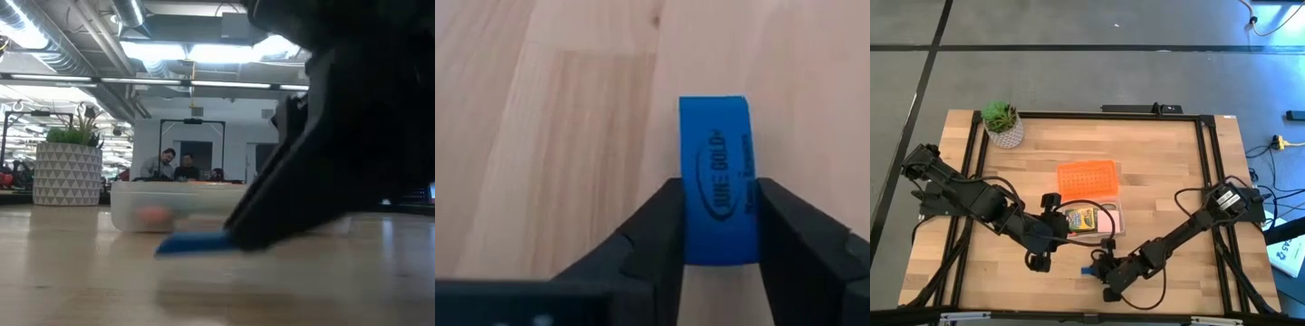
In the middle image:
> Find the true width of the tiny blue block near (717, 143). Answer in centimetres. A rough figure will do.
2 cm, roughly.
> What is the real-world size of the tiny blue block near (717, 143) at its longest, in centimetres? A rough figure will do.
close to 4 cm
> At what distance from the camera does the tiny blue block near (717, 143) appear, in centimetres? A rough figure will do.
Depth: 11 cm.
